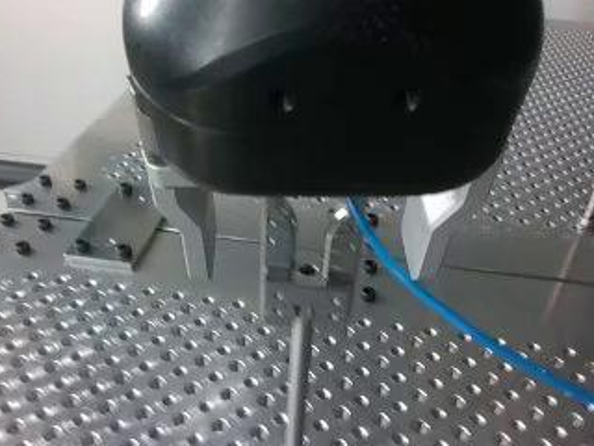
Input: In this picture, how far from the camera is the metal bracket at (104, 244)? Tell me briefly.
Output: Roughly 0.393 meters from the viewpoint.
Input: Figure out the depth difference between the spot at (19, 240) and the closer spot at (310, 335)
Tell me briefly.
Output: About 0.191 meters further away.
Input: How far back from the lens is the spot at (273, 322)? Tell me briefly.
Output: It's 0.199 meters away.
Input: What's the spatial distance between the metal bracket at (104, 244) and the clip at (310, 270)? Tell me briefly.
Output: approx 0.242 meters
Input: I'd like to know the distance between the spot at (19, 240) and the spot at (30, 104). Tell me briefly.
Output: Estimated: 1.529 meters.
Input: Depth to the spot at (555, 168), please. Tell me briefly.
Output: 0.533 meters or so.
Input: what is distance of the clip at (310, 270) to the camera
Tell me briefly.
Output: Maybe 0.197 meters.
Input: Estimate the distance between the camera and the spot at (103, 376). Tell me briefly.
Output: Estimated at 0.304 meters.
